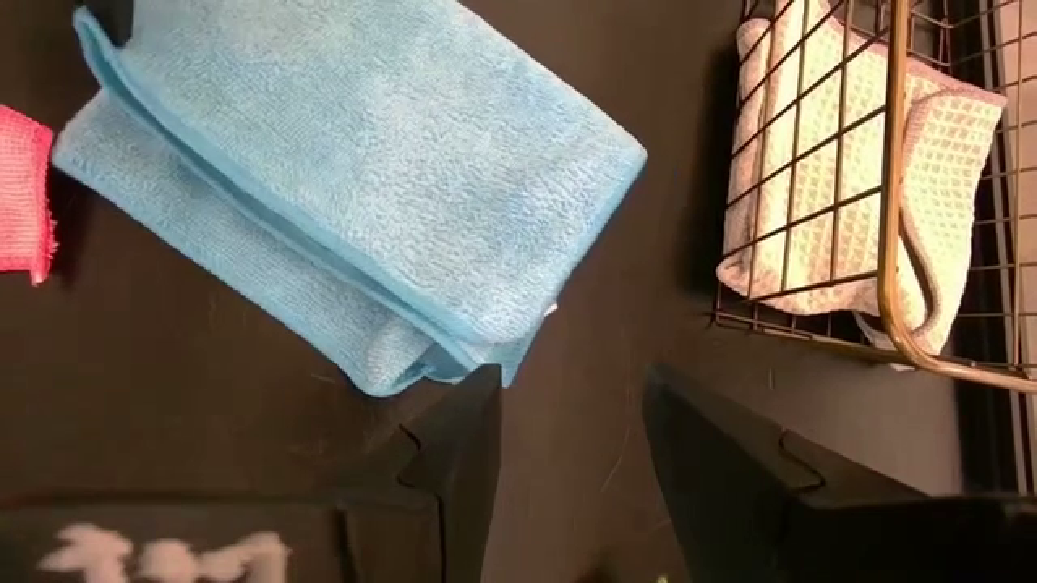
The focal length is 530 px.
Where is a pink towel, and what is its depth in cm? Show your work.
Position in the image: (26, 225)
Edge pixels: (28, 119), (28, 271)
Size in the image = 271 - 119 = 152 px
Actual size ~ 5.4 cm
Distance from the camera = focal length * actual size / size in the image = 530 * 5.4 / 152 = 18.8 cm
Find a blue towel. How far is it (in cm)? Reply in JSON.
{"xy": [336, 140], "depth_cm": 21.9}
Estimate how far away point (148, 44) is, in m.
0.204
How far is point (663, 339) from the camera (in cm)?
26.7
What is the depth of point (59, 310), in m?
0.194
